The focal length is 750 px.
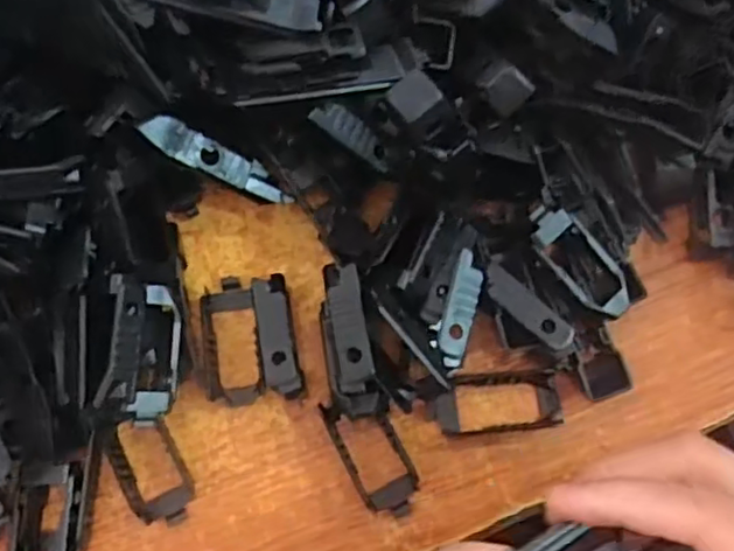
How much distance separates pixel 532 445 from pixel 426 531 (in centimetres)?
5.3

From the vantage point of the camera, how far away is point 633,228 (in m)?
0.30

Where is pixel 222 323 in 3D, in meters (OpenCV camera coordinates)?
(-0.058, 0.019, 0.304)

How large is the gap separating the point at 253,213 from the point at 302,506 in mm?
120

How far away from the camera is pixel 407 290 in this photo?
0.28 m

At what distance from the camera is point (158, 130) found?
273 mm

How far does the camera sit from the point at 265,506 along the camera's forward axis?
286mm

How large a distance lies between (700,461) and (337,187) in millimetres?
166

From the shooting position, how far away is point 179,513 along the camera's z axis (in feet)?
0.93

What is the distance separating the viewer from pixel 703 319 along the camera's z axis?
0.997 ft

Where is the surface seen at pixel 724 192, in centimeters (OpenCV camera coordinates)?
(14.1, -3.3, 29.7)

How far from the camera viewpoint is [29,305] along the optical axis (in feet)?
0.90

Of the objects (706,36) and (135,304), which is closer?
(135,304)

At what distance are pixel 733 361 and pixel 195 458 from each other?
0.703 ft

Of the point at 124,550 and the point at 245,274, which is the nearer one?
the point at 124,550

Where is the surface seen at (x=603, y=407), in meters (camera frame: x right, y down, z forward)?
(0.092, 0.052, 0.293)

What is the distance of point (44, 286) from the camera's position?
11.08 inches

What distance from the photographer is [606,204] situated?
29.9cm

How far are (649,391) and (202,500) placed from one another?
0.18 meters

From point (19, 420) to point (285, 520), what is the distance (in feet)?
0.34
